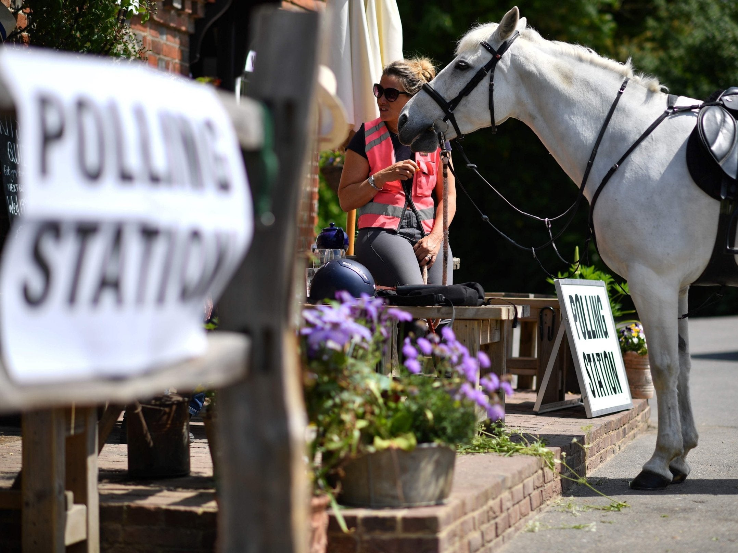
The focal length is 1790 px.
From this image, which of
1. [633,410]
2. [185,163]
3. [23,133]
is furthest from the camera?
[633,410]

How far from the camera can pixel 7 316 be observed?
298 cm

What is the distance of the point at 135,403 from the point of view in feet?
22.7

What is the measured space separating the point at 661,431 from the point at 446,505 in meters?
3.19

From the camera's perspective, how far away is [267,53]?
4043mm

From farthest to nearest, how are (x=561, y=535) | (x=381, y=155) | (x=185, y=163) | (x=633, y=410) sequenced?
(x=633, y=410)
(x=381, y=155)
(x=561, y=535)
(x=185, y=163)

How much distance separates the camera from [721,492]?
8.88 meters

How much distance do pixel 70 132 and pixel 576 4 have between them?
1340 inches

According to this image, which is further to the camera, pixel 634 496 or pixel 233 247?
pixel 634 496

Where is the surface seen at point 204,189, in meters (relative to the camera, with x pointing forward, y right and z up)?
(3.64, -0.33, 0.18)

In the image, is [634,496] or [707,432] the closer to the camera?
[634,496]

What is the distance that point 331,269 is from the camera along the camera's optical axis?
887 cm

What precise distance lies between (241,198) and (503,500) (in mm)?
3515

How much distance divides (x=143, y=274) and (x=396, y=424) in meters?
2.55

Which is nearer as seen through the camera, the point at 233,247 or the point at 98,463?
the point at 233,247

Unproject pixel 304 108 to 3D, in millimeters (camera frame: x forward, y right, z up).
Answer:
(3990, -145, 374)

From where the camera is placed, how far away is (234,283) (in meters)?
3.94

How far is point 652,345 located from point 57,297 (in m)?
5.91

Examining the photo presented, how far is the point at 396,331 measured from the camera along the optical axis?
8852mm

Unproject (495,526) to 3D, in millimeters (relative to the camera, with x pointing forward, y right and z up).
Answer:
(6824, 482, -955)

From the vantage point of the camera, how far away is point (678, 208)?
850 centimetres

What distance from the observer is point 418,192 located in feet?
33.1

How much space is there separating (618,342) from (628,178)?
4003mm
